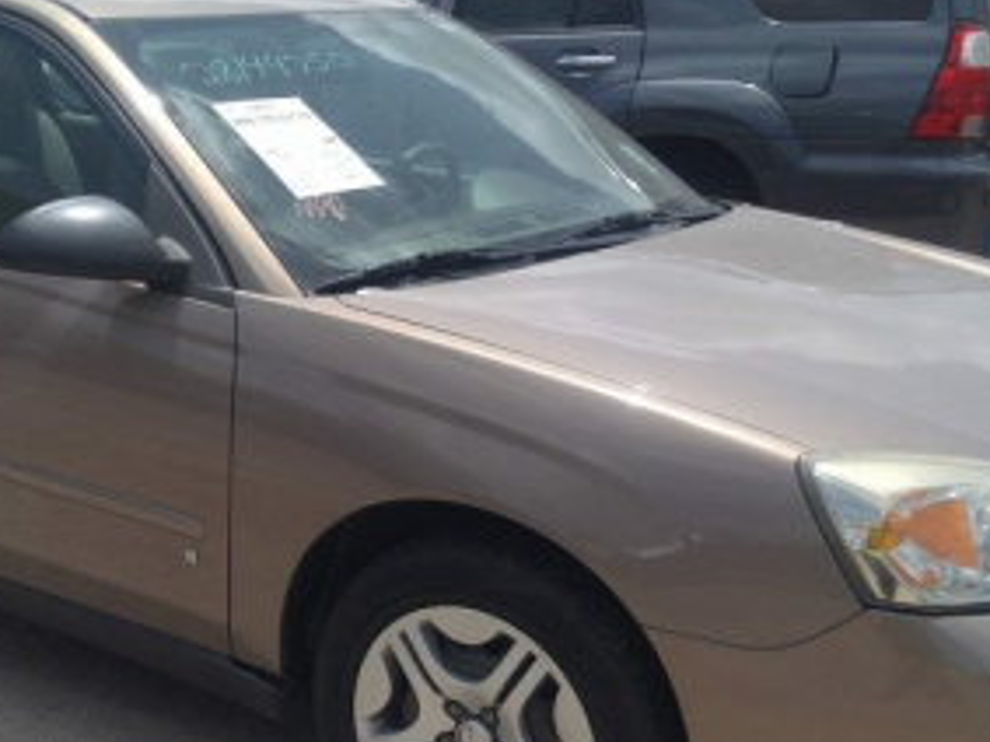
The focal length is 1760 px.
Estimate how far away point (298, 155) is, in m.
3.629
